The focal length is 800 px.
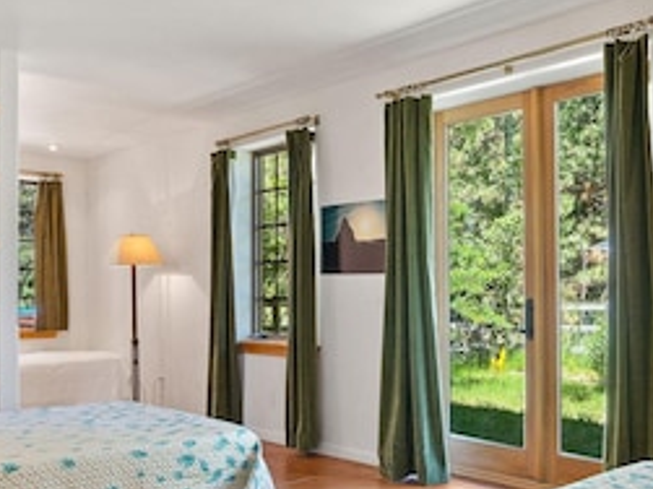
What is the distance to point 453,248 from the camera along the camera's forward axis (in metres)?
4.88

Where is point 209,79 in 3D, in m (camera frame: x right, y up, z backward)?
(-0.77, 1.12, -5.91)

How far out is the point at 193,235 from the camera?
7.06 meters

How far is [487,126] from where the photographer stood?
4.74 meters

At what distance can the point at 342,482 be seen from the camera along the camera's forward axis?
4688 millimetres

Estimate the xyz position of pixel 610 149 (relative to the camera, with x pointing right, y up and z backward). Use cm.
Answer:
(137, 45, -374)

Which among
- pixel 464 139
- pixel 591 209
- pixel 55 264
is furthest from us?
pixel 55 264

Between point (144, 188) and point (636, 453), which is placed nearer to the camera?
point (636, 453)

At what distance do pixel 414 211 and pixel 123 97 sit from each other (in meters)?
2.77

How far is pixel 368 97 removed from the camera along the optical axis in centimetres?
531

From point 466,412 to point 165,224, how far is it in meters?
3.70

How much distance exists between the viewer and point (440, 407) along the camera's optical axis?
4.68 metres

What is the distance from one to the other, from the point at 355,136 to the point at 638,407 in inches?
106

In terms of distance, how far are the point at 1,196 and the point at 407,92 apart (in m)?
2.57

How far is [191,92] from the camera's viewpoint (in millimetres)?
6275

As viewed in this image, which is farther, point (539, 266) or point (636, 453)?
point (539, 266)

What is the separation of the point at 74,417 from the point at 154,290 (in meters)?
3.37

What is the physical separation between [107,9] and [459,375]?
2.81 m

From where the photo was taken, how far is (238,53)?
5.28 metres

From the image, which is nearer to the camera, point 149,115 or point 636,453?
point 636,453

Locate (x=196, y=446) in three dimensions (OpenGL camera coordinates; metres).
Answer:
(-0.57, -0.92, -3.66)

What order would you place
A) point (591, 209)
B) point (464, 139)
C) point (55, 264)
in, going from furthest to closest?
1. point (55, 264)
2. point (464, 139)
3. point (591, 209)

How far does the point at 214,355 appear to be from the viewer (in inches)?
255
